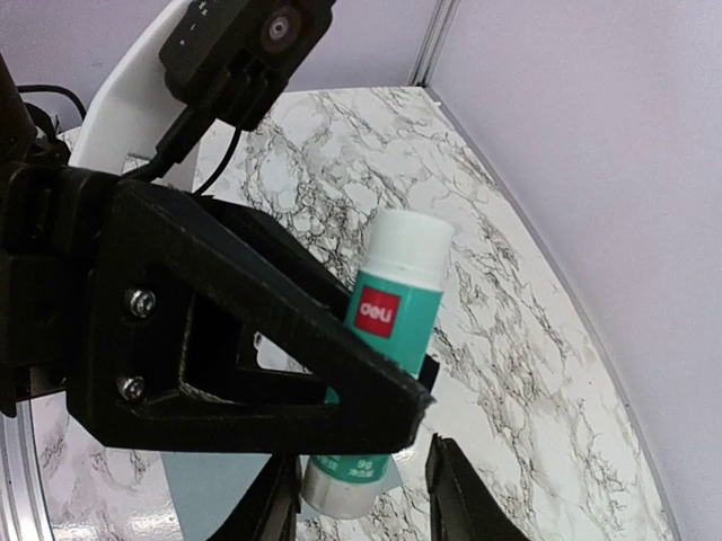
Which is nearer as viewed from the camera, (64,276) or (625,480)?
(64,276)

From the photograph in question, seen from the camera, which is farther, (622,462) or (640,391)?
(640,391)

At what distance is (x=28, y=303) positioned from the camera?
2.62 inches

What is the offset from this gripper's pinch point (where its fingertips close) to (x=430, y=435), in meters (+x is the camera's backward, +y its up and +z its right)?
(-0.285, -0.125, 0.082)

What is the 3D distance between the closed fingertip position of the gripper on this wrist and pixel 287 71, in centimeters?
11.6

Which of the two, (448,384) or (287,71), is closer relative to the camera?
(287,71)

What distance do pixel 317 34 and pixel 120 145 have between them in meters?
0.070

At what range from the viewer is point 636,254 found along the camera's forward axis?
1.409 feet

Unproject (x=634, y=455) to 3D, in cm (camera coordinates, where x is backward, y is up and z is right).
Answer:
(-39.9, -26.2, 39.4)

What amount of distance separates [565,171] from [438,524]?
1.875 ft

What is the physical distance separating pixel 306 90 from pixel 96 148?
0.698 m

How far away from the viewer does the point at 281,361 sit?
39.1cm

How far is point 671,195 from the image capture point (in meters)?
0.363

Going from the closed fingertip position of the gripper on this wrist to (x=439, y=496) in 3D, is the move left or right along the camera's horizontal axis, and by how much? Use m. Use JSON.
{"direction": "right", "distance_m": 0.019}

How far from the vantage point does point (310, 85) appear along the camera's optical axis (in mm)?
706

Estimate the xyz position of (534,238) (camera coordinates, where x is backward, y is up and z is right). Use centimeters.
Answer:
(-56.9, 4.6, 28.8)

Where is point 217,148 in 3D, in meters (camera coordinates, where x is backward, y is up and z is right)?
(-0.534, 0.176, -0.198)

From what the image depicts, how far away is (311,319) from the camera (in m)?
0.074

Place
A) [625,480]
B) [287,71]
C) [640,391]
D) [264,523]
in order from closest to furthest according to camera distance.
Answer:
[264,523], [287,71], [625,480], [640,391]

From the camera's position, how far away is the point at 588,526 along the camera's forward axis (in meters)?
0.340

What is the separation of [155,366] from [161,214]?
3.7cm

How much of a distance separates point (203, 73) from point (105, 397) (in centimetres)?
8.4

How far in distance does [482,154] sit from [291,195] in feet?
1.191

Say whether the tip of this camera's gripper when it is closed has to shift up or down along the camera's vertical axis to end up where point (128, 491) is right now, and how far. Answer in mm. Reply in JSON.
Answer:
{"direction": "down", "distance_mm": 162}

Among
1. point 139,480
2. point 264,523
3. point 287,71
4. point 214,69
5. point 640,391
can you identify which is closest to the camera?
point 264,523

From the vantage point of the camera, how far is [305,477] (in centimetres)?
8.8

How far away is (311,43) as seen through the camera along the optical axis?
11.0 centimetres
